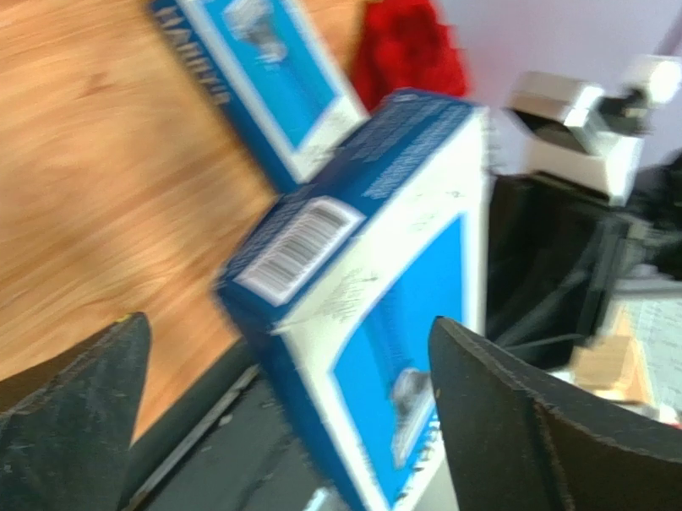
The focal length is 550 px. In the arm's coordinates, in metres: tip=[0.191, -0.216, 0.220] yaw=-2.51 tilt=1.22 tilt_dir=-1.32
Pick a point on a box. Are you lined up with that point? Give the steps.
Box: pixel (230, 16)
Going straight down, the gripper lands at: (289, 329)
Gap right in the image ≈ 0.114 m, after correcting for the viewing angle (in raw pixels, the point is left of the landing spot)
Gap up in the image ≈ 0.236 m
Image right, in the arm's axes = (cos(yaw), sin(yaw)) = (cos(-2.51), sin(-2.51)) = (-0.807, -0.590)
Image up, in the arm's axes = (-sin(yaw), cos(yaw)) = (0.590, -0.807)
Move = gap right × image right + gap up × image up = 0.114 × (-0.807, -0.590) + 0.236 × (0.590, -0.807) = (0.047, -0.258) m
Target = tip + move = (0.191, -0.216) + (0.047, -0.258) = (0.238, -0.474) m
Distance to move = √(0.047² + (-0.258)²) = 0.262 m
Lined up (within 0.02 m)? 0.262 ≥ 0.02, so no
